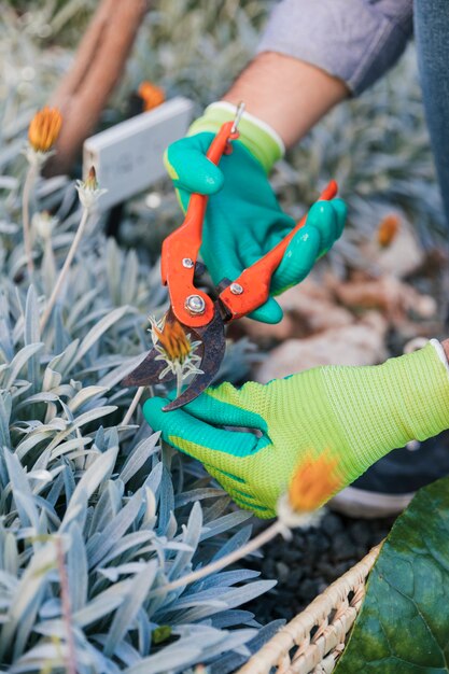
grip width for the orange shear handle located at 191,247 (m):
0.022
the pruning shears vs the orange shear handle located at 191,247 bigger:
pruning shears
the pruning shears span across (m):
0.066
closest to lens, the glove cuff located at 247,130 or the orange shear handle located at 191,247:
orange shear handle
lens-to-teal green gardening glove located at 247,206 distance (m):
0.829
